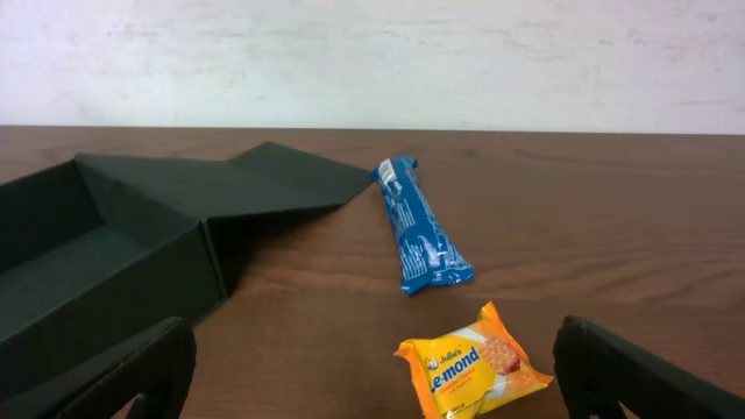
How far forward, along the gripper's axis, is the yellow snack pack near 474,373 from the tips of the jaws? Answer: roughly 97 mm
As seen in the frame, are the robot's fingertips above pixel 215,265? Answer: no
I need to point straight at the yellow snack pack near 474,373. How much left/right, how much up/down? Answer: right 64 mm, down 117 mm
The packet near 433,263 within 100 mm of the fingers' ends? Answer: no
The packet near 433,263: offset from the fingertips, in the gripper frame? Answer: right 50 mm, down 94 mm, forward 183 mm
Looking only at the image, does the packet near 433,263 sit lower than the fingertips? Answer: no
